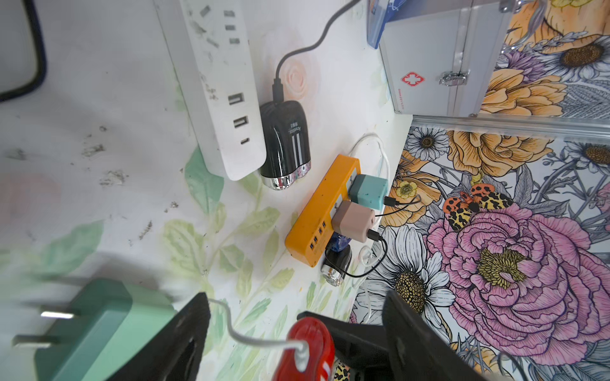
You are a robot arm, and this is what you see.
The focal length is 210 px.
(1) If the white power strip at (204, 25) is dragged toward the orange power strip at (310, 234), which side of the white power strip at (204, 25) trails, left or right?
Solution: Left.
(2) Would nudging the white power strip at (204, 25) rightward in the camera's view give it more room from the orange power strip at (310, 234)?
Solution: No.
